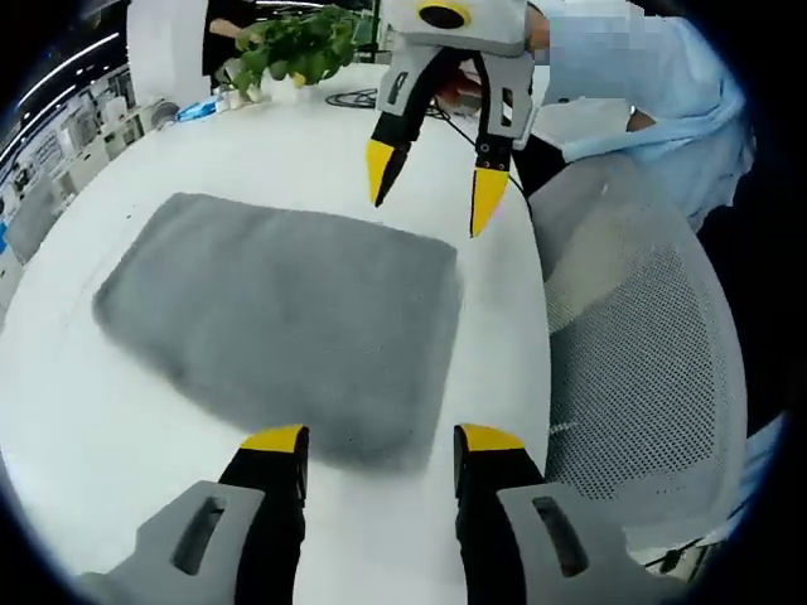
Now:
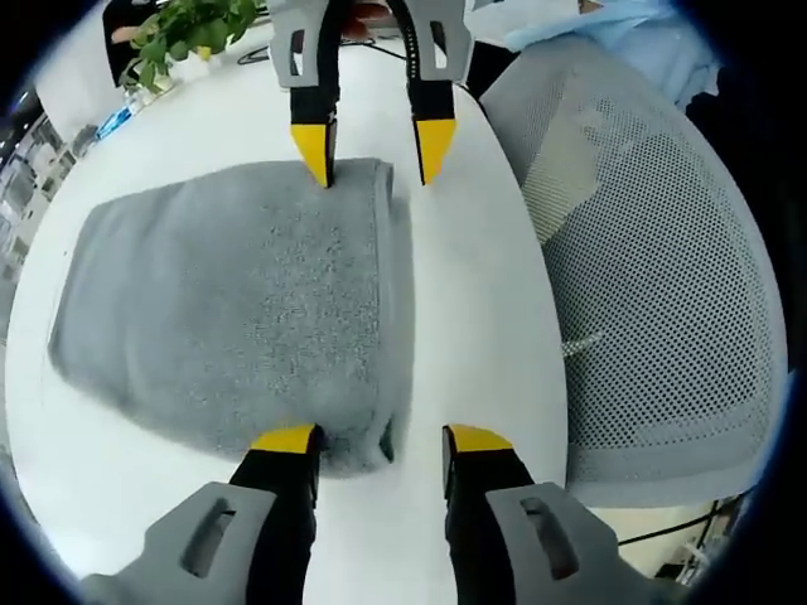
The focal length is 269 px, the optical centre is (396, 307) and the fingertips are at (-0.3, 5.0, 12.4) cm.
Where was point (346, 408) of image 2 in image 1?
[385, 418]
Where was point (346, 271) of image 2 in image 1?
[405, 313]
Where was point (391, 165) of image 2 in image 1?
[455, 250]
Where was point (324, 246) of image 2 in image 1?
[392, 291]
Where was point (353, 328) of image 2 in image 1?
[402, 357]
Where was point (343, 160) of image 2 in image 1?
[419, 235]
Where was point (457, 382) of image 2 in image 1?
[473, 418]
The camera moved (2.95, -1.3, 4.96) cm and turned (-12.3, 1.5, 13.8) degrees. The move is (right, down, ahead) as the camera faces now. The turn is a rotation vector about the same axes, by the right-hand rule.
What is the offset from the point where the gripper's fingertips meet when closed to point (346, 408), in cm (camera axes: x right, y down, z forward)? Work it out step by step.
In image 1: (385, 418)
Lens distortion: too large to triangulate
Depth by eye ≈ 11.7 cm
Right of the camera ≈ -2.3 cm
Down from the camera ≈ 4.7 cm
From the fingertips = (right, down, depth) - fingertips = (-2.3, 4.7, 11.7) - (-0.3, 5.0, 12.4) = (-2.0, -0.3, -0.7) cm
Would closing now pinch that exact spot? maybe
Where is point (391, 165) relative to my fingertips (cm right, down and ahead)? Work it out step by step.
In image 1: (455, 250)
Lens distortion: too large to triangulate
Depth by eye ≈ 16.5 cm
Right of the camera ≈ -0.4 cm
Down from the camera ≈ -9.7 cm
From the fingertips = (right, down, depth) - fingertips = (-0.4, -9.7, 16.5) - (-0.3, 5.0, 12.4) = (-0.1, -14.7, 4.1) cm
Would closing now pinch that exact spot? no
